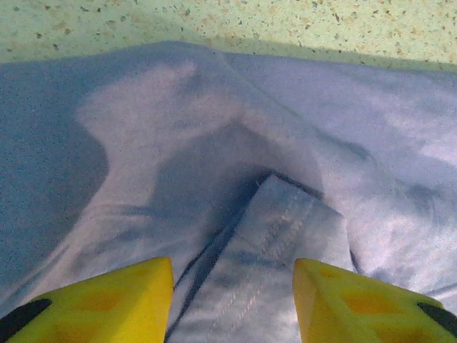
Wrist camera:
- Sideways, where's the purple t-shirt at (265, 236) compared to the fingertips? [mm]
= right by 13
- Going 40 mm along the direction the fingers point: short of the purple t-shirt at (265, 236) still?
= nope
